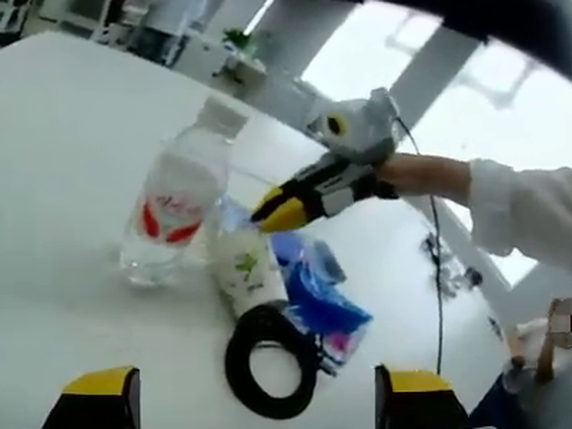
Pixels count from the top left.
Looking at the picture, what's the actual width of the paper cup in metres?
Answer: 0.062 m.
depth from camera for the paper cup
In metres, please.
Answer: 0.294 m.
